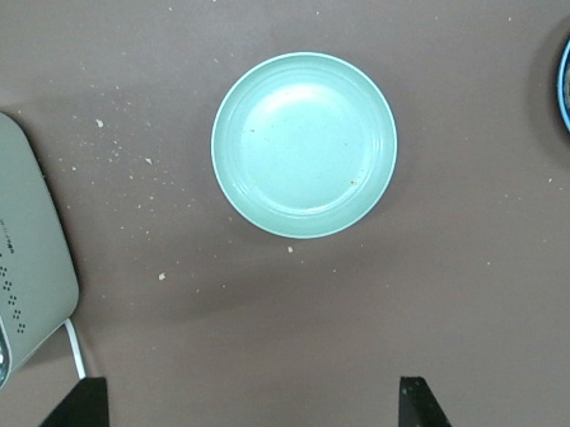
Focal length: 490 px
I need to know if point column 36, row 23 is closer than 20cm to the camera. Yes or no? No
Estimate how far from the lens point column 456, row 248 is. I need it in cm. 58.1cm
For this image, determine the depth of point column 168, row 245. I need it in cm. 56.4cm
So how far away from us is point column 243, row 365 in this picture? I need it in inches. 23.6in
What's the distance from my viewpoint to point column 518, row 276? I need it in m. 0.591m
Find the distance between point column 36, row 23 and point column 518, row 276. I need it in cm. 61.2cm
